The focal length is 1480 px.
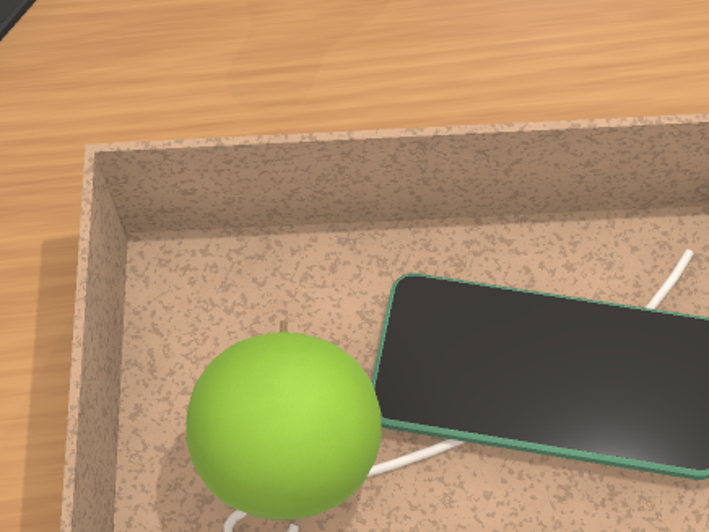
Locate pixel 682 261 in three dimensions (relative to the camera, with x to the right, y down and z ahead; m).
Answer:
(0.146, -0.002, 0.659)

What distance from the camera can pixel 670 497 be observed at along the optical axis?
0.61m

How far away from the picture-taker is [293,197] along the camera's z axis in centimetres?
66.1

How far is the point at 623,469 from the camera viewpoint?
621 millimetres

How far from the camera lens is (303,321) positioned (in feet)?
2.17

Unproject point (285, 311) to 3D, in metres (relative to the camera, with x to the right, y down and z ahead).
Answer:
(-0.031, 0.020, 0.664)

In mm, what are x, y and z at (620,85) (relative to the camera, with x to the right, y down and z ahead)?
(128, -87, 711)

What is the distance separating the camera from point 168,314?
0.67 metres

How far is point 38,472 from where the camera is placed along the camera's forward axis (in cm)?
63.9

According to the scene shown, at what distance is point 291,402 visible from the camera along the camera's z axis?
559 mm

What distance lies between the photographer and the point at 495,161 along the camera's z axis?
637 millimetres

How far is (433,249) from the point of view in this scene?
2.210 feet
